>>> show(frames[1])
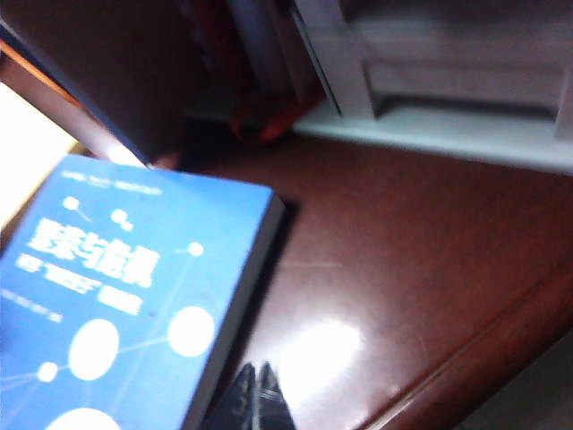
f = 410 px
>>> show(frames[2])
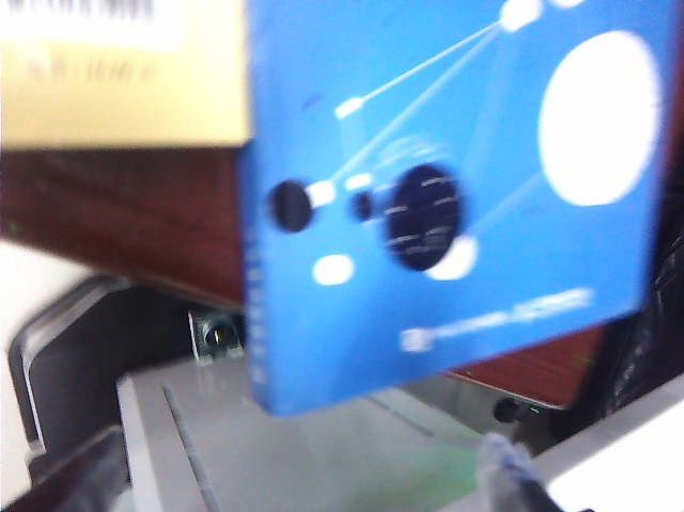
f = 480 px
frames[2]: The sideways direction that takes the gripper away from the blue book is left.
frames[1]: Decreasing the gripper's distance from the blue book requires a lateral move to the left.
